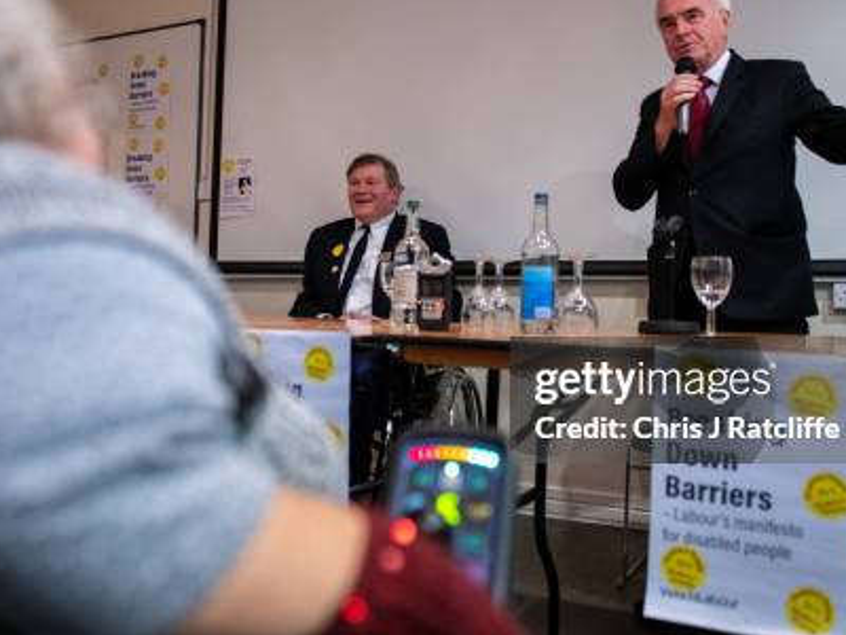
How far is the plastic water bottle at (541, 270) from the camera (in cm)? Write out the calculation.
Edge pixels: (541, 191), (538, 332)
Real span ~ 29.6 cm
Apparent span = sqrt((541 - 538)**2 + (332 - 191)**2) = 141 px
Focal length ~ 800 px
Depth = focal length * real span / apparent span = 800 * 29.6 / 141 = 167.9 cm
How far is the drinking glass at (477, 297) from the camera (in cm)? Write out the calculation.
Edge pixels: (477, 258), (477, 328)
Real span ~ 18.2 cm
Apparent span = 328 - 258 = 70 px
Depth = focal length * real span / apparent span = 800 * 18.2 / 70 = 208.0 cm
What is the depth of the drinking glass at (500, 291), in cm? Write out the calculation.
Edge pixels: (502, 261), (502, 331)
Real span ~ 17.8 cm
Apparent span = 331 - 261 = 70 px
Depth = focal length * real span / apparent span = 800 * 17.8 / 70 = 203.4 cm
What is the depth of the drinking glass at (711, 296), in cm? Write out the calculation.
Edge pixels: (712, 255), (712, 335)
Real span ~ 15.3 cm
Apparent span = 335 - 255 = 80 px
Depth = focal length * real span / apparent span = 800 * 15.3 / 80 = 153.0 cm
